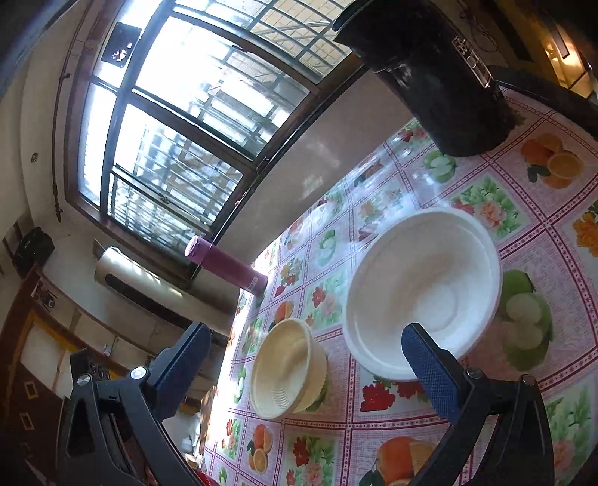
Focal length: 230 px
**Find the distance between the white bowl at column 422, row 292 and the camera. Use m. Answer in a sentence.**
The range from the camera to the white bowl at column 422, row 292 is 0.214 m.

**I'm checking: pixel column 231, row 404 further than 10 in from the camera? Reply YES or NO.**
YES

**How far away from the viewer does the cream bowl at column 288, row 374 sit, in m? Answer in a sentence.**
In this image, the depth of the cream bowl at column 288, row 374 is roughly 0.319 m.

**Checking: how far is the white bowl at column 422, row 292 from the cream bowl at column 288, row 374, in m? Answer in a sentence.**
The segment joining the white bowl at column 422, row 292 and the cream bowl at column 288, row 374 has a length of 0.230 m.

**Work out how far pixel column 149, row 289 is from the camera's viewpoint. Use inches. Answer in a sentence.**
In camera coordinates, pixel column 149, row 289 has a depth of 63.3 in.

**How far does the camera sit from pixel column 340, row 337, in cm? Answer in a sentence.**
The distance from the camera to pixel column 340, row 337 is 28.1 cm.

